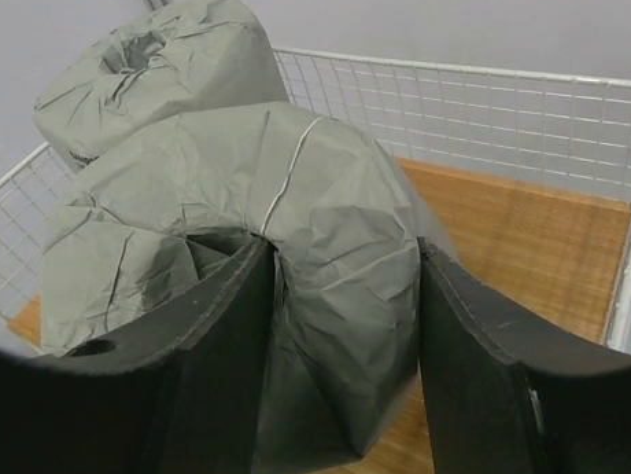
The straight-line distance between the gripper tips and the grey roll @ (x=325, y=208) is 2.9 cm.
